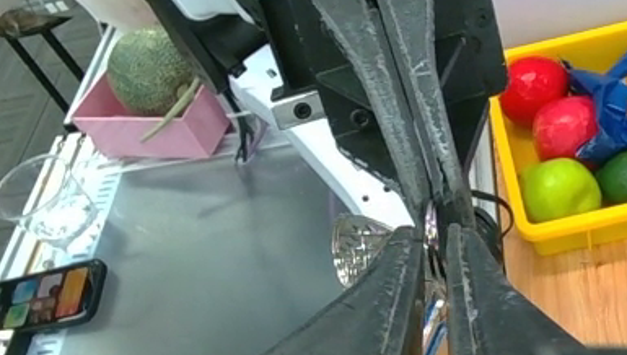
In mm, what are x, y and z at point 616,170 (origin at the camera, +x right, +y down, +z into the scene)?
(278, -7, 605)

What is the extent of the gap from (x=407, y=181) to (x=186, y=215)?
70.8cm

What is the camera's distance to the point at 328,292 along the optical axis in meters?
0.707

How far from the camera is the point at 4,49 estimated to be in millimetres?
3010

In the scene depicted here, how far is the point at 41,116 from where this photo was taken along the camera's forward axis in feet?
8.545

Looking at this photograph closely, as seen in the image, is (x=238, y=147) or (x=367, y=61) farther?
(x=238, y=147)

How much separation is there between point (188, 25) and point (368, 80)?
420mm

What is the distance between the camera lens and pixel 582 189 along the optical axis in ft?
1.968

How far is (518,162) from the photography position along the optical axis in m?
0.703

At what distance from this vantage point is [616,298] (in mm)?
589

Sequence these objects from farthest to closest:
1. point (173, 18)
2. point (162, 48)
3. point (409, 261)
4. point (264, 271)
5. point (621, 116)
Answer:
1. point (162, 48)
2. point (264, 271)
3. point (621, 116)
4. point (173, 18)
5. point (409, 261)

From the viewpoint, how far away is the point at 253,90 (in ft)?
1.851

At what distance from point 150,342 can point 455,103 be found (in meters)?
0.604

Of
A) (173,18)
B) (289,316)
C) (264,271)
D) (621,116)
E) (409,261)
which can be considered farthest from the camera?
(264,271)

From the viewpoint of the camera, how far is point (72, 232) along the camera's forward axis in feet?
2.855

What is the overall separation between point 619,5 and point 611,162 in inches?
8.26

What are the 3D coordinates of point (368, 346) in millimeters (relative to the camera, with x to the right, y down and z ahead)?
(7, 20, 86)

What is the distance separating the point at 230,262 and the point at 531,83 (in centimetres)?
37.3

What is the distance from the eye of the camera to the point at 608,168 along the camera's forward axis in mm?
614

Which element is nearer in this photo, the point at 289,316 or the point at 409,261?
the point at 409,261

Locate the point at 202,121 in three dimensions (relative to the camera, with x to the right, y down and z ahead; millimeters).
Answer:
(-127, -68, 870)

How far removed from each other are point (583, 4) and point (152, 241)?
1.817 feet

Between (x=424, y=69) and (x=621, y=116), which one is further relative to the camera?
(x=621, y=116)
